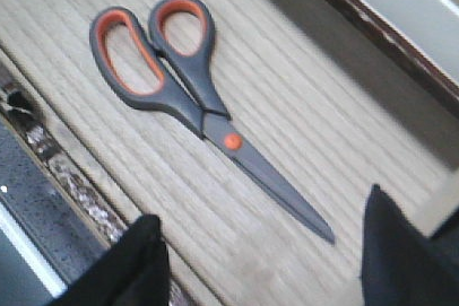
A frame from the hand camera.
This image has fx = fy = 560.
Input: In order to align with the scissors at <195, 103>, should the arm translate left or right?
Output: left
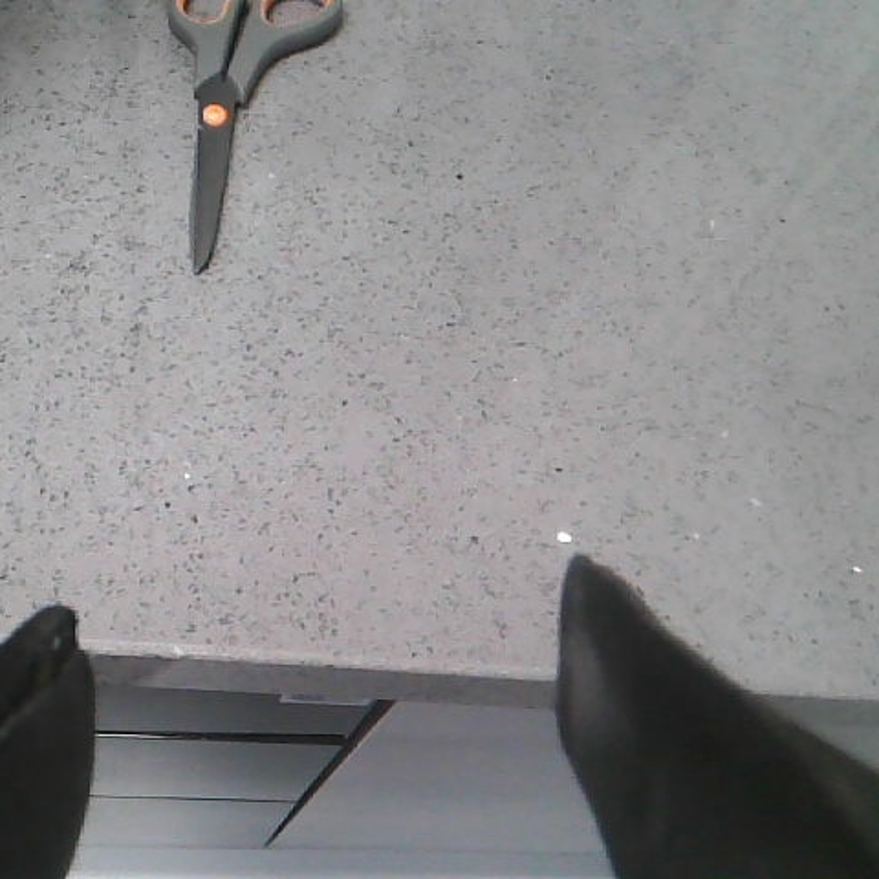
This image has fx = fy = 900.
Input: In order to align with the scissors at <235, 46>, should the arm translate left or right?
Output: left
